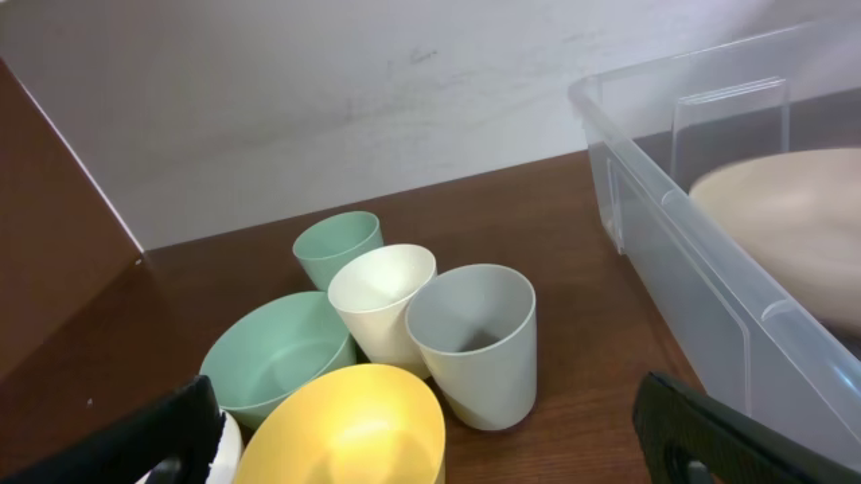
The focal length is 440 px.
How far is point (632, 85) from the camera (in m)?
0.39
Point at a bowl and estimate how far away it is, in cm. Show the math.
Pixel: (354, 432)
Endpoints: (264, 424), (443, 424)
Apparent size = 443 - 264 = 179 px
Physical size: about 10.8 cm
Distance from the camera = focal length * physical size / apparent size = 440 * 10.8 / 179 = 26.5 cm
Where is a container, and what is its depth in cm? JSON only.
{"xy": [751, 98], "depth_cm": 39.2}
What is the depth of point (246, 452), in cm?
24.5
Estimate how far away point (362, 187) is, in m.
0.64
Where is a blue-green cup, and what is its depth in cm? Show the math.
Pixel: (345, 235)
Endpoints: (304, 269), (373, 215)
Apparent size = sqrt((373 - 304)^2 + (269 - 215)^2) = 88 px
Physical size: about 7.8 cm
Distance from the camera = focal length * physical size / apparent size = 440 * 7.8 / 88 = 39.0 cm
